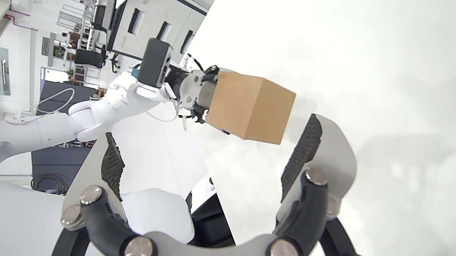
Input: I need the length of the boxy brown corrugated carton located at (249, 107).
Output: 11.5 cm or so.
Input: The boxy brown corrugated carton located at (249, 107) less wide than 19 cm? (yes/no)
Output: yes
